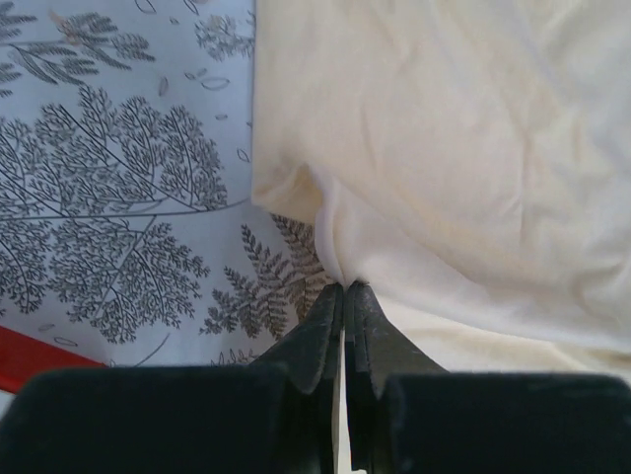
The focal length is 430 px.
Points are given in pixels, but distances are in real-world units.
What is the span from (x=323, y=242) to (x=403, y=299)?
0.051 m

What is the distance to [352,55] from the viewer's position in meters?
0.193

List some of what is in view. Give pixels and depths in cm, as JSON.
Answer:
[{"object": "clothing", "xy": [527, 168], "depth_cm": 21.3}]

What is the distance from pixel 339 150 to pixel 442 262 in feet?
0.251

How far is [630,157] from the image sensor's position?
22.1cm

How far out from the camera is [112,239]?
0.189m

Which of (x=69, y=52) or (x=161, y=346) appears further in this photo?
(x=161, y=346)

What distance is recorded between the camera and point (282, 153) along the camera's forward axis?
7.65 inches

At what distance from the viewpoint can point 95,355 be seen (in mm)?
196

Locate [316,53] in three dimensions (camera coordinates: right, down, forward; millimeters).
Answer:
(1, -82, 190)

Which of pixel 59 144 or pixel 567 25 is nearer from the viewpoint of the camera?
pixel 59 144

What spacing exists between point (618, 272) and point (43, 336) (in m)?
0.296

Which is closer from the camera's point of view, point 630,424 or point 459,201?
point 630,424

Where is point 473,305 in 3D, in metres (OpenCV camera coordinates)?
(0.082, 0.035, 0.212)

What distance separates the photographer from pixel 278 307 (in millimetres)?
207

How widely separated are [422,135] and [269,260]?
95 millimetres

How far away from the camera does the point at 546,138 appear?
0.212 metres

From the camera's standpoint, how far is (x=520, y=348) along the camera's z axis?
9.06 inches
